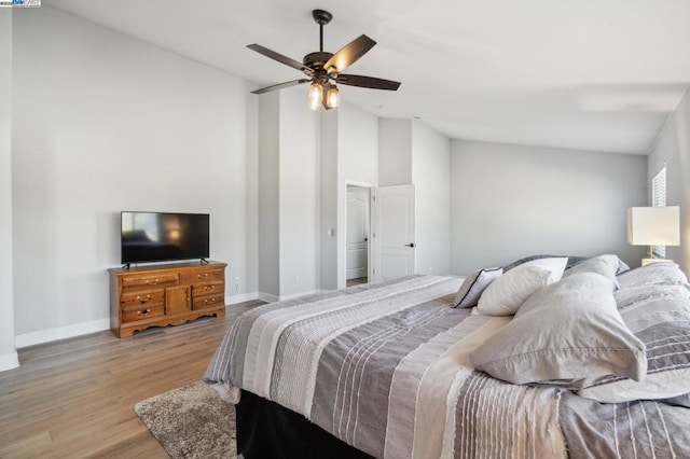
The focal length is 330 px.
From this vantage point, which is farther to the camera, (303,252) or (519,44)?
(303,252)

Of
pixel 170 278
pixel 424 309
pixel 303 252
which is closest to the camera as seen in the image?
pixel 424 309

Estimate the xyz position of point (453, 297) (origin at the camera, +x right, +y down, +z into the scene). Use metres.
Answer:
(0.74, 0.47, 2.28)

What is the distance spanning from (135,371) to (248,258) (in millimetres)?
2611

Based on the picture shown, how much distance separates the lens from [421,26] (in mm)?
2805

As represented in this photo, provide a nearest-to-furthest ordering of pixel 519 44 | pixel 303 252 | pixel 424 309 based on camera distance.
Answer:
pixel 424 309
pixel 519 44
pixel 303 252

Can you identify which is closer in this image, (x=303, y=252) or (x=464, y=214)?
(x=303, y=252)

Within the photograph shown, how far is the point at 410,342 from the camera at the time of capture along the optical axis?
144 cm

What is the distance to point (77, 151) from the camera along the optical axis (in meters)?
3.69

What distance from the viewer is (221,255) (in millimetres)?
4961

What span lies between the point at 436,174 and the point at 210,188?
433cm

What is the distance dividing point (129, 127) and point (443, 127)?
5079mm

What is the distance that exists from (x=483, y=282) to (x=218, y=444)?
1.81m

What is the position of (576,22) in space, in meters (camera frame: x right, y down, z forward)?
(1.54, -1.38, 2.22)

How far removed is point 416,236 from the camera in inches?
236

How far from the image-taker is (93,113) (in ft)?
12.5

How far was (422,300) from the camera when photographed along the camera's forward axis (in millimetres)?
2203

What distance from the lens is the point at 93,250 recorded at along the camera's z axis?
3.82 meters

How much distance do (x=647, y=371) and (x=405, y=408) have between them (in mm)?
699

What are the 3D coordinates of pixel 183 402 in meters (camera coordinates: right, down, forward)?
(-1.11, 1.19, 2.31)

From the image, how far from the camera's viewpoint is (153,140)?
4.27m

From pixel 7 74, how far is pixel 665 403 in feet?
15.0

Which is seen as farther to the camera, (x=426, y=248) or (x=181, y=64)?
(x=426, y=248)
